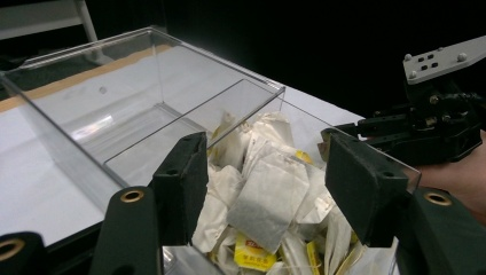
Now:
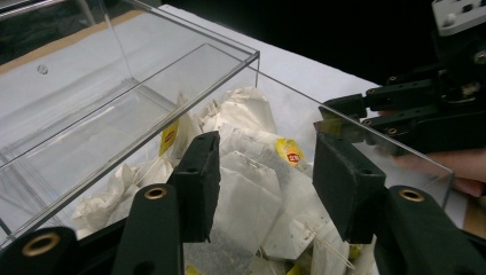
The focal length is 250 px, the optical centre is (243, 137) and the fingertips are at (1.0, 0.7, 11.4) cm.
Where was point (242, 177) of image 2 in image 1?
[280, 170]
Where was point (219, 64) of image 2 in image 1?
[256, 95]
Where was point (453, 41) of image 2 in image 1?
[417, 88]
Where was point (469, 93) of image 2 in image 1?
[430, 124]
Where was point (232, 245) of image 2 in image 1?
[274, 216]
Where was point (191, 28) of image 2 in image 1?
[229, 65]
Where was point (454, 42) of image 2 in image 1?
[417, 89]
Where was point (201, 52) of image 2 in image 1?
[240, 85]
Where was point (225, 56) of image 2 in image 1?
[260, 89]
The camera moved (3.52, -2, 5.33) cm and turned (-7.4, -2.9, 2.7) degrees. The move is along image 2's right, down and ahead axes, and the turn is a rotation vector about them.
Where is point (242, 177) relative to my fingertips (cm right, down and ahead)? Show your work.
In image 1: (280, 170)
Lens distortion: small
Corrected for the turn = (280, 170) rotated by (7.4, 2.9, -2.7) degrees = (293, 136)
Parallax in x = 293 − 242 = 51 px
Pixels from centre = 293 − 243 = 50 px
Depth = (focal length × move right − pixels from centre × move ahead) ÷ parallax = (250 × 3.52 − 50 × 5.33) ÷ 51 = (880 − 266.5) ÷ 51 = 613.5 ÷ 51 = 12.0 cm
Right of the camera = (x − centre x) × depth ÷ focal length = (242 − 243) × 12.0 ÷ 250 = 0.0 cm
Down from the camera = (y − centre y) × depth ÷ focal length = (177 − 137) × 12.0 ÷ 250 = 1.9 cm
Offset = (right, down, depth) − fingertips = (0.0, 1.9, 12.0) − (1.0, 0.7, 11.4) = (-1.0, 1.2, 0.6) cm
Between the fingers? maybe
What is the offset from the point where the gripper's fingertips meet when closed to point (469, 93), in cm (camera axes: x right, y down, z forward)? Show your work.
In image 1: (430, 124)
Lens distortion: small
Corrected for the turn = (430, 124) rotated by (7.4, 2.9, -2.7) degrees = (453, 80)
Parallax in x = 453 − 469 = -16 px
Pixels from centre = 453 − 243 = 210 px
Depth = (focal length × move right − pixels from centre × move ahead) ÷ parallax = (250 × 3.52 − 210 × 5.33) ÷ (-16) = (880 − 1119.3) ÷ (-16) = -239.3 ÷ (-16) = 15.0 cm
Right of the camera ≈ 13.7 cm
Down from the camera ≈ -2.7 cm
Offset = (right, down, depth) − fingertips = (13.7, -2.7, 15.0) − (1.0, 0.7, 11.4) = (12.7, -3.4, 3.6) cm
Between the fingers? no
